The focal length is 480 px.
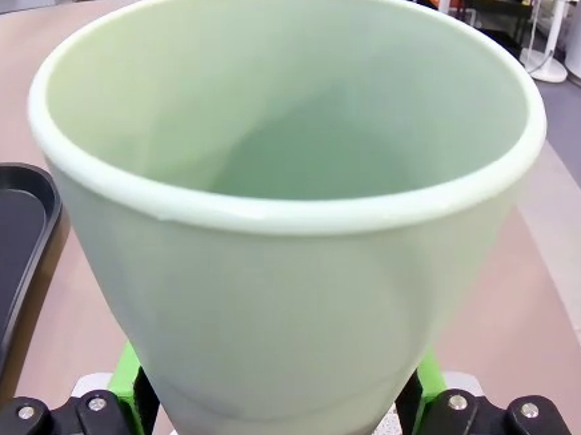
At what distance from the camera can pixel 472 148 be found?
8.8cm

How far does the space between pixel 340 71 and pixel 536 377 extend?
18.3 cm

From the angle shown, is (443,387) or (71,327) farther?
(71,327)

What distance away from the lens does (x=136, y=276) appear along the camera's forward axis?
0.201 feet

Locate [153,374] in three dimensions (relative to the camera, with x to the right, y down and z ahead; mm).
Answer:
(-26, 31, 88)

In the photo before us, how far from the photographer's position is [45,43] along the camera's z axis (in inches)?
19.29

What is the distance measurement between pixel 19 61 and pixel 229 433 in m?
0.509

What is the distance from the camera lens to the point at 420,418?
4.18 inches

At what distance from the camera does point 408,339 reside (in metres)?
0.072

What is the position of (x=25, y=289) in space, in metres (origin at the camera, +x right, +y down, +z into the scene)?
(-0.135, 0.038, 0.219)

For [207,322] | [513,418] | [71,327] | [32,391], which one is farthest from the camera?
[71,327]

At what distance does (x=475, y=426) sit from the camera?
0.307 ft

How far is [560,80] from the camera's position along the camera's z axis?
2.364 metres

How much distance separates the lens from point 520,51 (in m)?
2.329

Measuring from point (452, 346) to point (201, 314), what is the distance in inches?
7.46

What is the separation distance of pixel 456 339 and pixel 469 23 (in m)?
2.677

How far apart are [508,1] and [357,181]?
8.310 ft

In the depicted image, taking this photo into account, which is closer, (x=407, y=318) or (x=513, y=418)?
(x=407, y=318)

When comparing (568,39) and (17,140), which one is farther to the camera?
(568,39)

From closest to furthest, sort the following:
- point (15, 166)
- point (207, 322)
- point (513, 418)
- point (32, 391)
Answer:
point (207, 322) → point (513, 418) → point (32, 391) → point (15, 166)

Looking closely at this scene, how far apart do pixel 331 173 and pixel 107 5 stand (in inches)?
23.15

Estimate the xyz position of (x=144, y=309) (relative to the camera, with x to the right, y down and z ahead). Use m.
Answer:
(-0.021, 0.013, 0.067)

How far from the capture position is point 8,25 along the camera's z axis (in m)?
0.547
